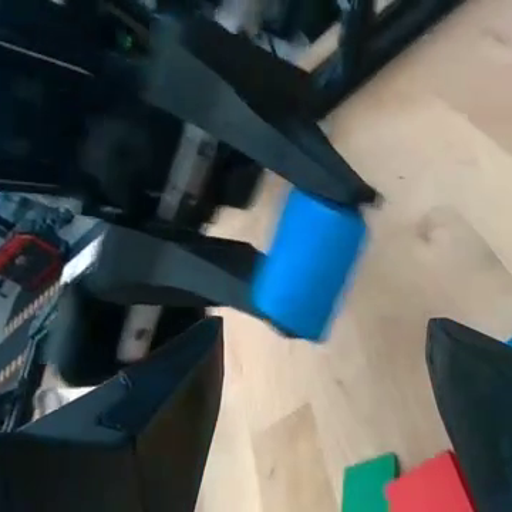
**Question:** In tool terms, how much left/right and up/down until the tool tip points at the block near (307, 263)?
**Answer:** 0.6 centimetres left, then 1.9 centimetres up

